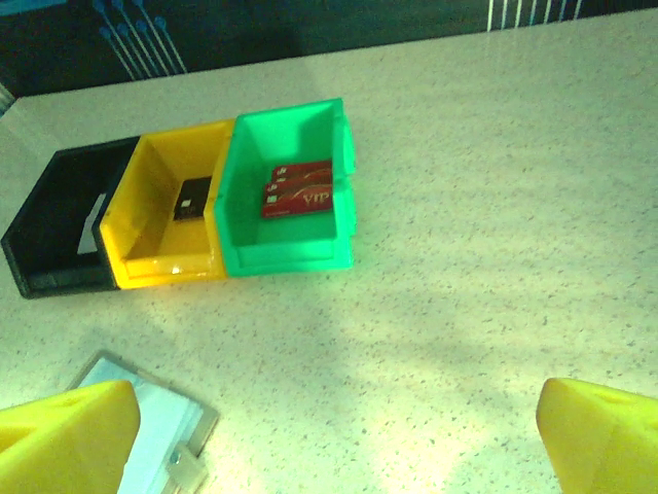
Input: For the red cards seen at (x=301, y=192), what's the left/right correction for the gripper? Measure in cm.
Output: left 3.5 cm
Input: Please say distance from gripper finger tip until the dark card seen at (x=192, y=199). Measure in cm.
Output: 43.9 cm
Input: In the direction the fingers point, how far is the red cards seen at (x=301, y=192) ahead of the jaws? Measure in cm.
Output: 36.3 cm
